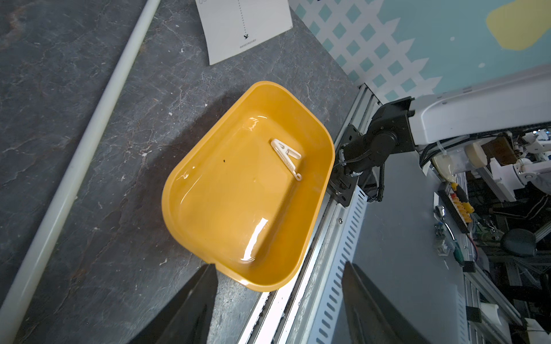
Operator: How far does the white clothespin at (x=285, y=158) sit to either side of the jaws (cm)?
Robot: 1.3 to the right
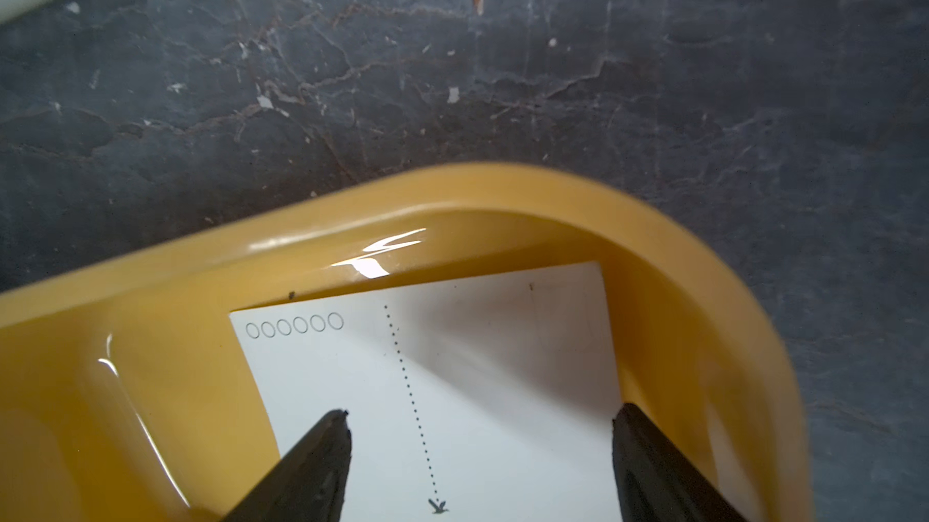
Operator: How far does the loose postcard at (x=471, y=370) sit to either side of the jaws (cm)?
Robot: 0.3 to the left
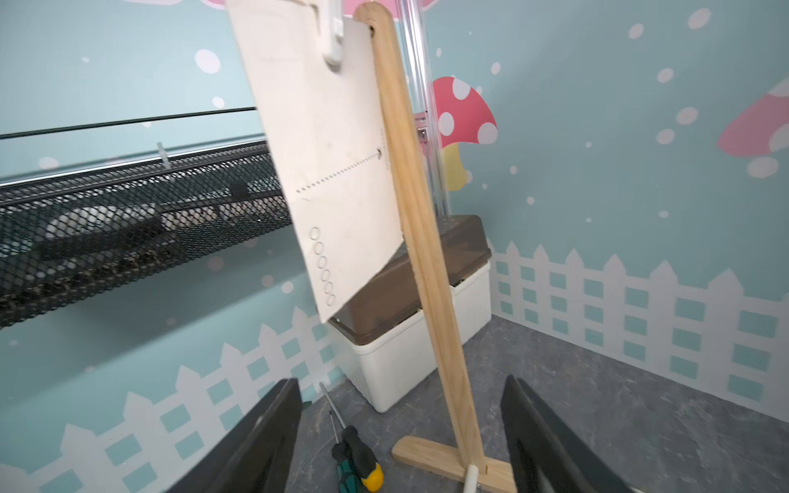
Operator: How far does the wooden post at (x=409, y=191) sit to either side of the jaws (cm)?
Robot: 0.9 to the right
